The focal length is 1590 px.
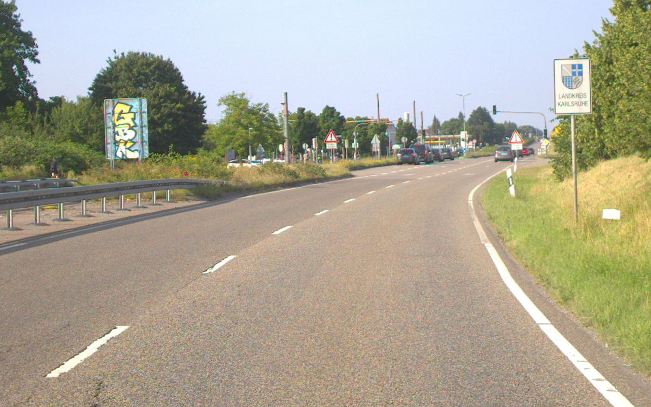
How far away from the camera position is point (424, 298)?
53.4ft

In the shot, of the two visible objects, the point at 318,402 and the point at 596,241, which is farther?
the point at 596,241

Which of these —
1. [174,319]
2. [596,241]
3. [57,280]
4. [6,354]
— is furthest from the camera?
[596,241]

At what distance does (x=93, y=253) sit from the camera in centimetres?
2241

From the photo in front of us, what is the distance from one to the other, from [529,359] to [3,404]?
412 centimetres

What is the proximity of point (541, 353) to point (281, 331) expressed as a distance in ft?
7.81

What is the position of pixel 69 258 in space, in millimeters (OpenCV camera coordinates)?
(-3423, 733, 21324)

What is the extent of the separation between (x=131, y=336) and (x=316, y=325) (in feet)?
5.76

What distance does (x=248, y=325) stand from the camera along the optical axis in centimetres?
1363

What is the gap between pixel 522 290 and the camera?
56.4 ft

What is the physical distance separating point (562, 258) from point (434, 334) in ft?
23.1

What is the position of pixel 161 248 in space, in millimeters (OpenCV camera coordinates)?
(-2423, 660, 23562)

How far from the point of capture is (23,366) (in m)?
11.1

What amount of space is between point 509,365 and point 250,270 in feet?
28.2

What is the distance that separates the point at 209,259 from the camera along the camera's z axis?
21396 mm

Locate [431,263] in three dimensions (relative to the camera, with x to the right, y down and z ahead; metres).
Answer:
(1.40, 0.78, 21.02)

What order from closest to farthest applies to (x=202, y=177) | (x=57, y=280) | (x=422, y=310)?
(x=422, y=310)
(x=57, y=280)
(x=202, y=177)

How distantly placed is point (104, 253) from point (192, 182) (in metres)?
22.8

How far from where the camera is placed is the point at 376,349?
12.1 metres

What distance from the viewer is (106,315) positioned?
14.4 metres

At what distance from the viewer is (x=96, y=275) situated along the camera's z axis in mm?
18747

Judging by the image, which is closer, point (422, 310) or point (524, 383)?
point (524, 383)

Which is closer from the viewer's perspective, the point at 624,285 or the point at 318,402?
the point at 318,402
